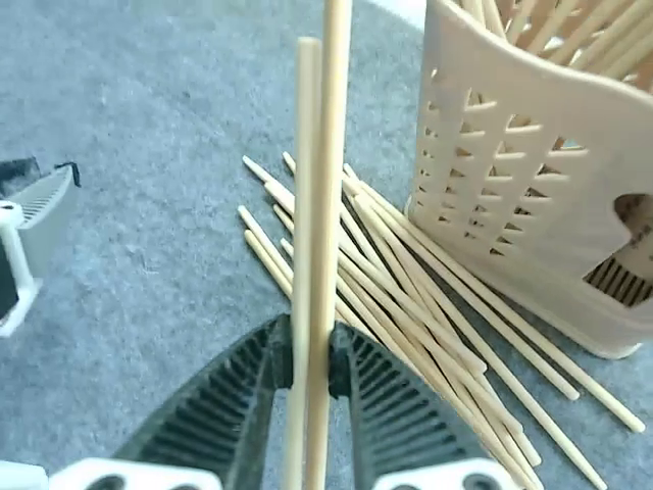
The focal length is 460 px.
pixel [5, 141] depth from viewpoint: 33.0 cm
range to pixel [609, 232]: 16.3 cm
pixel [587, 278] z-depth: 20.4 cm
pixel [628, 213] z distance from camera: 15.7 cm
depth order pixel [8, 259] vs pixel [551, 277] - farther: Pixel [551, 277]
